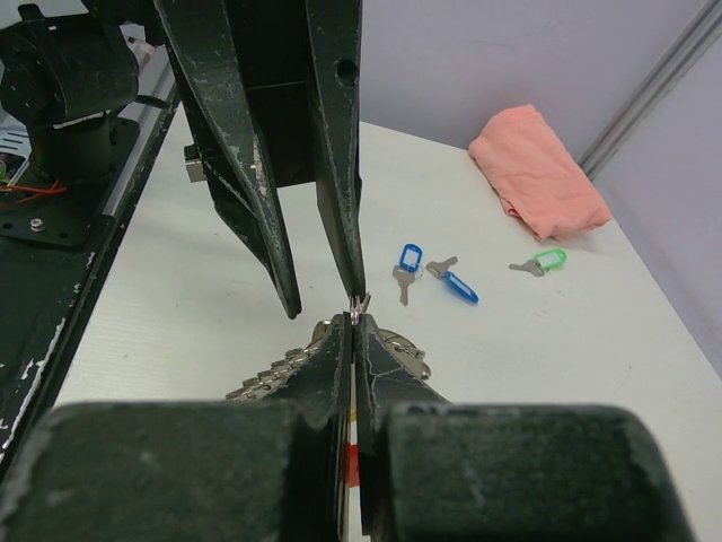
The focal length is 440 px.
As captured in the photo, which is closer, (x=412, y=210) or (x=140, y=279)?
(x=140, y=279)

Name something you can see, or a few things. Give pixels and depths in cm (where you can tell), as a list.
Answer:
- keys [407,262]: 48.9 cm
- keyring [459,287]
- cloth [540,172]: 64.7 cm

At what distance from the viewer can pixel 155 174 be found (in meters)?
0.460

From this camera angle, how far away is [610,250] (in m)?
0.663

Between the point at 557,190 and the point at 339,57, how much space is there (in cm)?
56.6

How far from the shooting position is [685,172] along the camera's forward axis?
65.7 centimetres

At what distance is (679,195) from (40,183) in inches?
32.23

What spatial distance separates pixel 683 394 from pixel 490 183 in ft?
1.209

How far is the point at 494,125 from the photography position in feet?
2.284

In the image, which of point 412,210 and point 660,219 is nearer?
point 412,210

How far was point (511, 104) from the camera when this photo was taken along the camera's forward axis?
73.4cm

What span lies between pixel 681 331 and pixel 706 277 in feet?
0.304

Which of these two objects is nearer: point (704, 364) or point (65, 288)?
point (65, 288)

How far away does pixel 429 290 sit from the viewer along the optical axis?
1.559 feet

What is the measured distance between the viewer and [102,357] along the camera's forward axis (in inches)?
12.59

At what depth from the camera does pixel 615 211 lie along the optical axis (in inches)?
30.24

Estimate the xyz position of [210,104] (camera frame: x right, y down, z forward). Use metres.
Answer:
(-0.049, -0.055, 0.143)

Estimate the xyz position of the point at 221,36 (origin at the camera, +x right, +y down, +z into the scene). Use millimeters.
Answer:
(-44, -75, 139)
